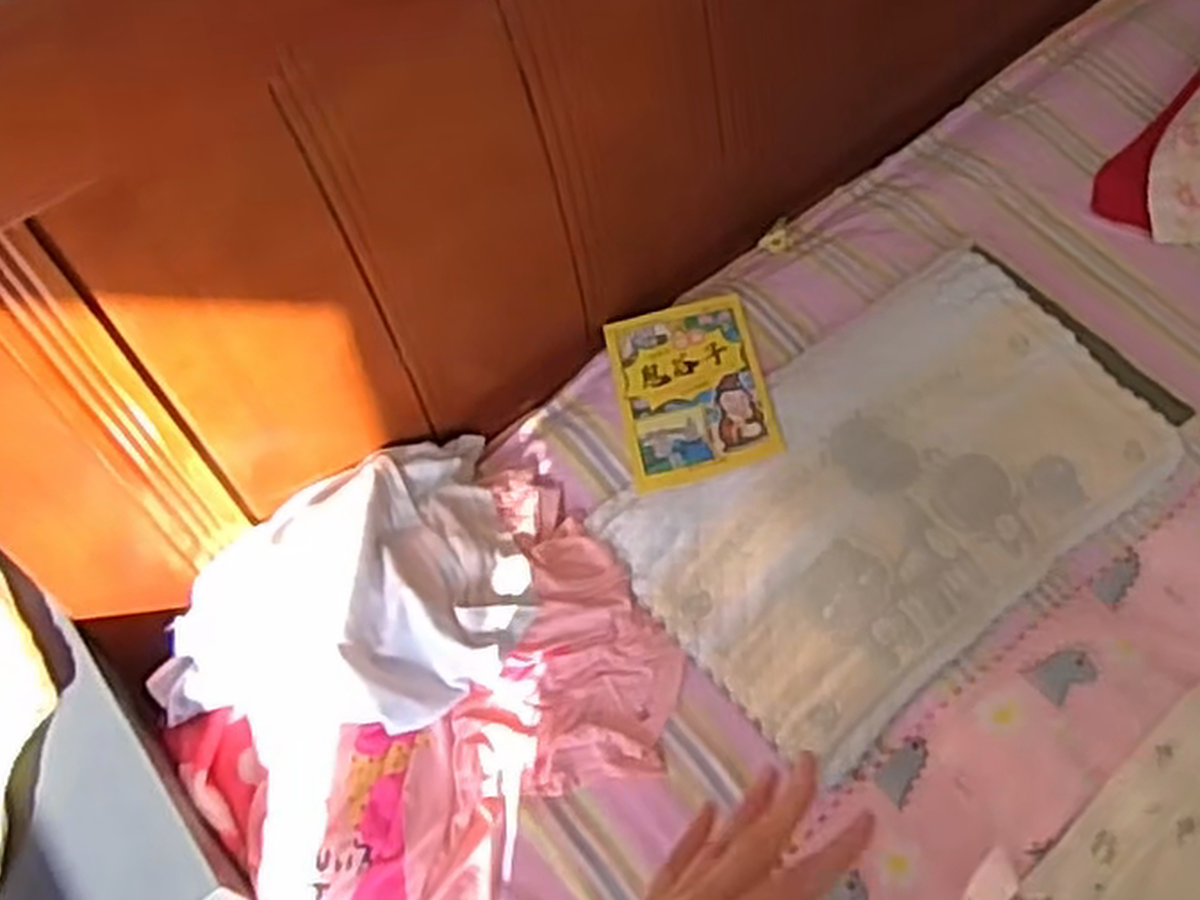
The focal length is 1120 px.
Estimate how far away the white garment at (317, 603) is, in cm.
96.7
